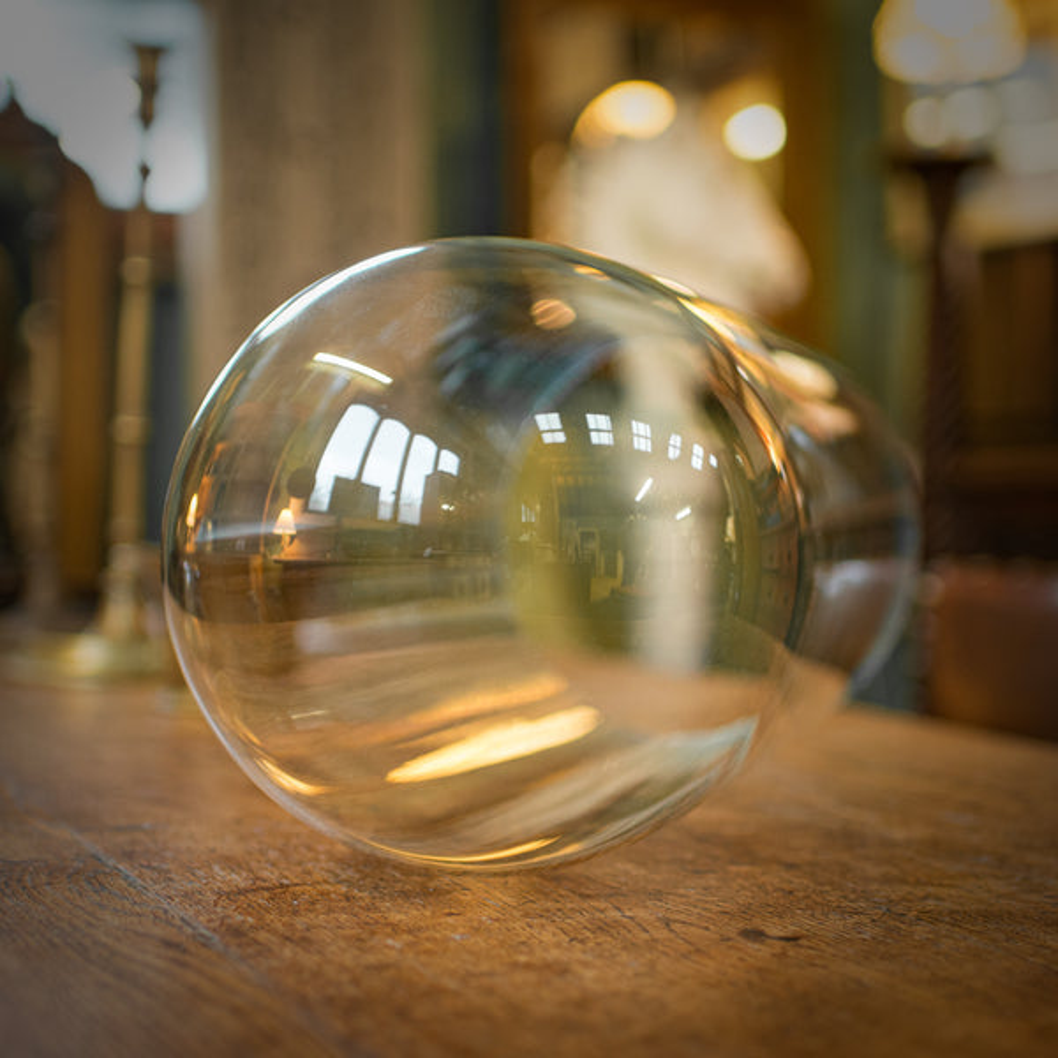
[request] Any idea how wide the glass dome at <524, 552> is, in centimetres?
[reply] It's about 19.3 cm across.
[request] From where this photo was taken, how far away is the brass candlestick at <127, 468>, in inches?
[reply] The brass candlestick at <127, 468> sits about 45.7 in away.
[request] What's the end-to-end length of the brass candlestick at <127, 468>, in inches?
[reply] Estimated 15.7 in.
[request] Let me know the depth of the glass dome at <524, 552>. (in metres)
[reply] Its depth is about 0.449 m.
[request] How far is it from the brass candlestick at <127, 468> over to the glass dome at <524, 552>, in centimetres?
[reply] Straight line: 76.0 cm.
